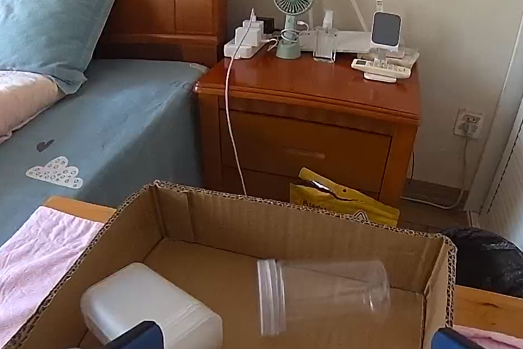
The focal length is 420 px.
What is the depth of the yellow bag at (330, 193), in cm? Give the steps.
Physical size ≈ 23.4 cm
Edge pixels: (292, 184), (397, 209)
Apparent size = sqrt((397 - 292)^2 + (209 - 184)^2) = 108 px
Depth = focal length * physical size / apparent size = 420 * 23.4 / 108 = 91.0 cm
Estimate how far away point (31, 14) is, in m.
0.75
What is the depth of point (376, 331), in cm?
30.5
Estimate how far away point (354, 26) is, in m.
1.04
